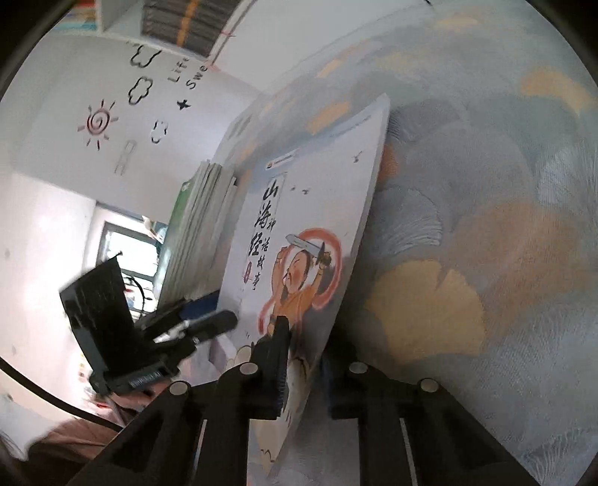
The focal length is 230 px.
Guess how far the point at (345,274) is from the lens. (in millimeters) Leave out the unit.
107

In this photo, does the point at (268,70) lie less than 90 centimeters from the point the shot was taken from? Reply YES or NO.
YES.

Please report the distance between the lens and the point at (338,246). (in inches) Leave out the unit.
4.6

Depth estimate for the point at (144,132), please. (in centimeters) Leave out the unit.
114.6

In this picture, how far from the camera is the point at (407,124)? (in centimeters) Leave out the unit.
11.1

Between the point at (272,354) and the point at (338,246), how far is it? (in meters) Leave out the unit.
0.062

